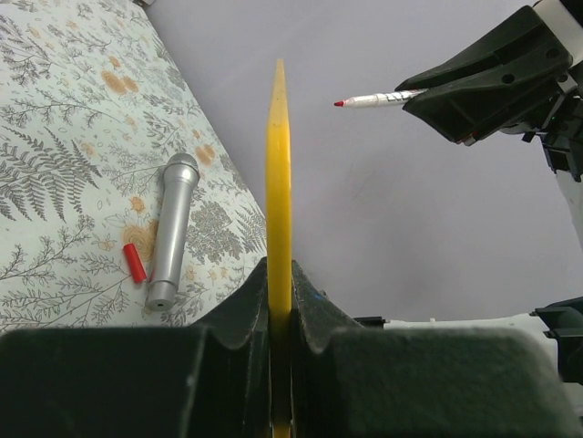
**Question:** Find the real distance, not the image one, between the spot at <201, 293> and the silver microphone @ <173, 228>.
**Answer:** I get 9.2 cm.

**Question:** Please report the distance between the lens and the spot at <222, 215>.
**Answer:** Somewhere near 59.5 cm.

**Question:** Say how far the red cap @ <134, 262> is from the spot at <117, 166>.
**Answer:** Roughly 13.3 cm.

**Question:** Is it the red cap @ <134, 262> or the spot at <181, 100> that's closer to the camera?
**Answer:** Pretty sure it's the red cap @ <134, 262>.

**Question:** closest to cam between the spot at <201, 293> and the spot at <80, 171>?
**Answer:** The spot at <80, 171> is closer.

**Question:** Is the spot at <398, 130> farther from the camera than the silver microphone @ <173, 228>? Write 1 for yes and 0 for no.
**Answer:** 1

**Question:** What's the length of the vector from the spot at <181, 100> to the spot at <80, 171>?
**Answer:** Approximately 35.1 cm.

